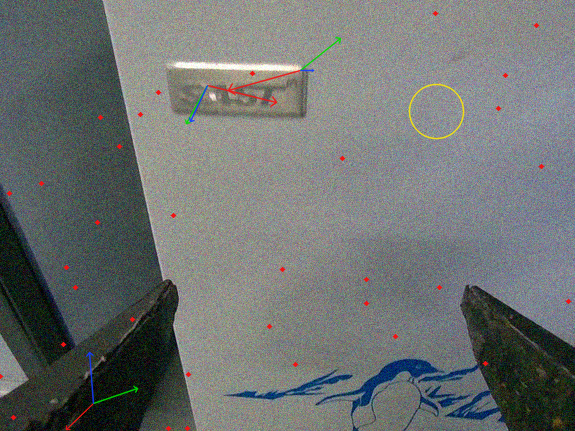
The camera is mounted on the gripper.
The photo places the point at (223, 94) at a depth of 0.172 metres.
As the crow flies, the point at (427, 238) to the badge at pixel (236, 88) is 0.129 metres.
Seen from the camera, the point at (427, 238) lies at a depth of 0.200 metres.
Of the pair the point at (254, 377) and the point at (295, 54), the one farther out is the point at (254, 377).
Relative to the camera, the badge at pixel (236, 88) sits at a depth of 0.170 metres.
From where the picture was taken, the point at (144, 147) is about 0.190 metres away.
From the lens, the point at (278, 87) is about 0.168 metres away.
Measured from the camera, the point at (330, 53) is 0.158 metres away.
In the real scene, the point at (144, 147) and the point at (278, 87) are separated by 0.079 metres, point to point.
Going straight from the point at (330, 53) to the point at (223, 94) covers 0.053 metres.
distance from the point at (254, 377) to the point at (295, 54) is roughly 0.227 metres
